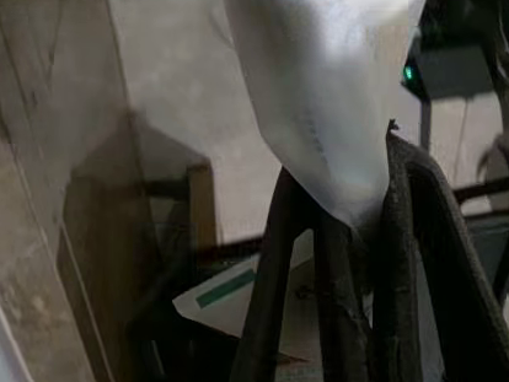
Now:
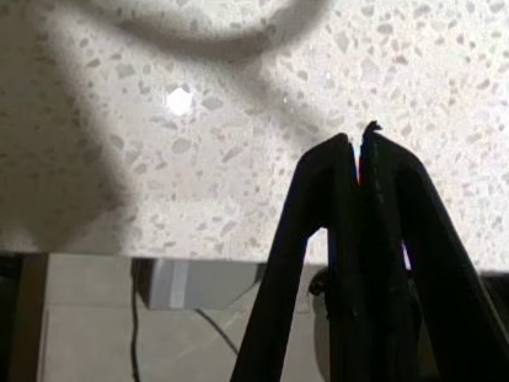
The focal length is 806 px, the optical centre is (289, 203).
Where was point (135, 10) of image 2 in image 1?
out of view
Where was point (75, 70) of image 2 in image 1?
out of view
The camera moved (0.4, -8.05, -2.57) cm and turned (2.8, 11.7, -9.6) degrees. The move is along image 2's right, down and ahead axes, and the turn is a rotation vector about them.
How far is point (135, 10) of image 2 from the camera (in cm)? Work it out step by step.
Same point in image 1: out of view, so can't triangulate
Depth ≈ 21.2 cm
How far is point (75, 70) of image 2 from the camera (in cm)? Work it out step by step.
Same point in image 1: out of view, so can't triangulate
Depth ≈ 22.0 cm
